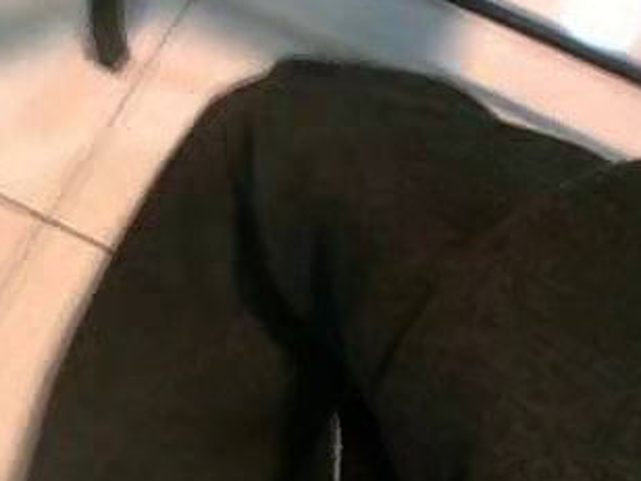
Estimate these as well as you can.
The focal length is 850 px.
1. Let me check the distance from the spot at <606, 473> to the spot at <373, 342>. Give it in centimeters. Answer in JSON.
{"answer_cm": 2.9}
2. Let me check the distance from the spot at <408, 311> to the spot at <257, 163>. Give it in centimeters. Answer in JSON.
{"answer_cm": 3.6}
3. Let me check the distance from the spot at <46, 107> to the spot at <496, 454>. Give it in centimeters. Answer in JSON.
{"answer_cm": 76.1}
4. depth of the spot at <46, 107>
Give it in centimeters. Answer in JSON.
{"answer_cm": 77.0}
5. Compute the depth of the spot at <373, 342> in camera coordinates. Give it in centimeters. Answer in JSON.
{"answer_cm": 8.7}
